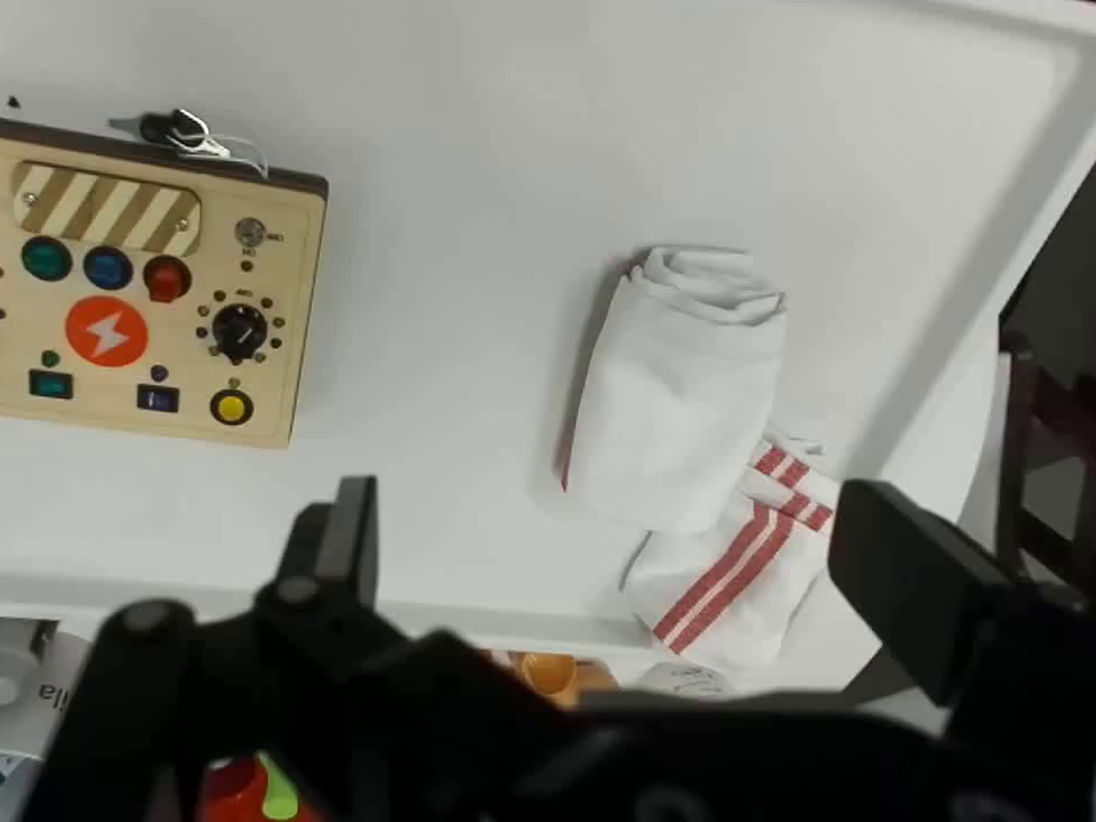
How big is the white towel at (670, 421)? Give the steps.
True size ~ 17.4 cm
Edge pixels: (644, 528), (714, 248)
Size in pixels = sqrt((714 - 644)**2 + (528 - 248)**2) = 289 px
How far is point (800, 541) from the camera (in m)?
0.549
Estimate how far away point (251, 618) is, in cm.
11.5
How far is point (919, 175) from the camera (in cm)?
44.8
